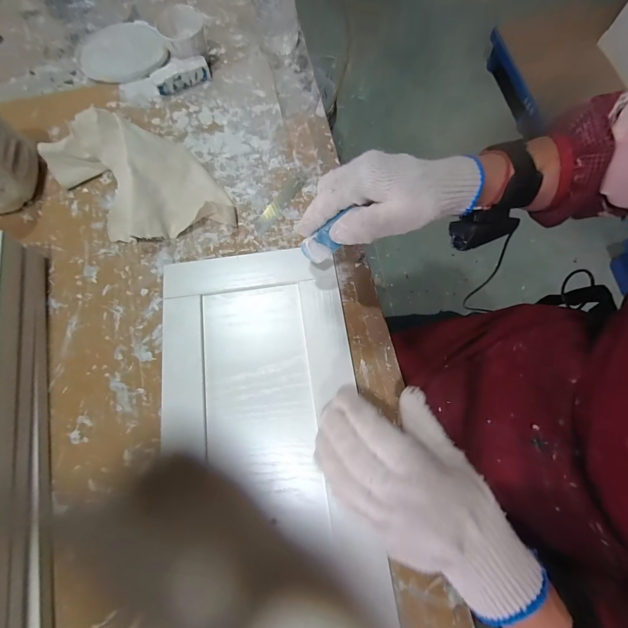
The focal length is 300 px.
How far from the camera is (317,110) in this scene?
1.316 feet

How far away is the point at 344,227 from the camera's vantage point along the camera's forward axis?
24.3cm

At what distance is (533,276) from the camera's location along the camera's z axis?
3.636ft

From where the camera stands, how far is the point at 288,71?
1.392 feet

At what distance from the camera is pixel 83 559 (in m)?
0.248

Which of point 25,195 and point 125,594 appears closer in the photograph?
point 125,594

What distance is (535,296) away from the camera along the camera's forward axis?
3.660 feet

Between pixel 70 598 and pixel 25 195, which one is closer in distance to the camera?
pixel 70 598

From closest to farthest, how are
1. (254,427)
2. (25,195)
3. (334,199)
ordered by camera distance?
(334,199) → (254,427) → (25,195)

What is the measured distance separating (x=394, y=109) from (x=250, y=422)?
178.5 cm

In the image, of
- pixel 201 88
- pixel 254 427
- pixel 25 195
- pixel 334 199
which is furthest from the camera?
pixel 201 88

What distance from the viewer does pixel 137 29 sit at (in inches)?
17.55

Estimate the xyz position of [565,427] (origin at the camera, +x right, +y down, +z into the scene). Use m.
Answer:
(0.206, 0.093, 0.246)

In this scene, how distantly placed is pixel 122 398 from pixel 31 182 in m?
0.297

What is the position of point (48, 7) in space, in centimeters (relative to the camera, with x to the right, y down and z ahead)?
(-42.1, -48.7, 47.6)

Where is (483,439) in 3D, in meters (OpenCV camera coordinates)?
(0.167, 0.124, 0.297)

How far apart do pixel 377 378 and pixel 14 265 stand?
376 mm

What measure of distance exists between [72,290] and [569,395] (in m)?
0.489

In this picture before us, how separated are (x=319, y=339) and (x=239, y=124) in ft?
1.001

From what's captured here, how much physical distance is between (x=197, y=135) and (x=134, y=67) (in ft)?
0.519

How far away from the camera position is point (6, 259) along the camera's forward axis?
0.294 m

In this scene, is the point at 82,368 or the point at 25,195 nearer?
the point at 82,368

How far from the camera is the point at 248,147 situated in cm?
37.9
